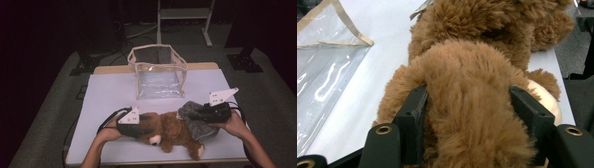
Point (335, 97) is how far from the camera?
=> about 263 mm
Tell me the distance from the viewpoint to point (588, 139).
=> about 59 mm
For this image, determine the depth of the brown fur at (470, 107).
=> about 79 mm
